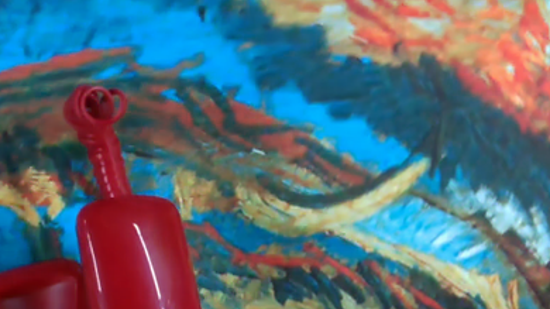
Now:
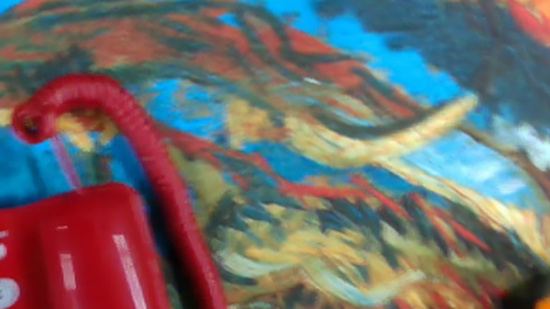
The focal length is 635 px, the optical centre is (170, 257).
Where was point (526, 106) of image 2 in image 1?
[481, 169]
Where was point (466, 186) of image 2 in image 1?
[424, 252]
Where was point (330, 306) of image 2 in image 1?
out of view
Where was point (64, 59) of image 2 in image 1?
[9, 138]
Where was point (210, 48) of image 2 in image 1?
[156, 123]
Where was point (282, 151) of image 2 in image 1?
[233, 221]
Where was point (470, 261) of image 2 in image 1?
out of view
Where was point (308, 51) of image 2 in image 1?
[251, 123]
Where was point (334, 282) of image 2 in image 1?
out of view
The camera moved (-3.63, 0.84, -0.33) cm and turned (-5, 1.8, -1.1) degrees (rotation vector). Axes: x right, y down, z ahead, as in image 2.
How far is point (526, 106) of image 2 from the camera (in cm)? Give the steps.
Same point in image 1: (481, 169)
Lens distortion: small
Corrected for the turn = (481, 169) rotated by (5, -1.8, 1.1) degrees = (463, 119)
Parallax in x = 463 - 526 = -63 px
Pixels from centre = 463 - 170 = 293 px
Depth = (focal length * move right - pixels from centre * move ahead) / parallax = (635 * (-3.63) - 293 * (-0.33)) / (-63) = (-2305.05 - (-96.69)) / (-63) = -2208.36 / (-63) = 35.1 cm
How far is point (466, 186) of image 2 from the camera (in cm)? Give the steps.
Same point in image 1: (424, 252)
Lens distortion: small
Corrected for the turn = (424, 252) rotated by (5, -1.8, 1.1) degrees = (403, 201)
Parallax in x = 403 - 466 = -63 px
Pixels from centre = 403 - 170 = 233 px
Depth = (focal length * move right - pixels from centre * move ahead) / parallax = (635 * (-3.63) - 233 * (-0.33)) / (-63) = (-2305.05 - (-76.89)) / (-63) = -2228.16 / (-63) = 35.4 cm
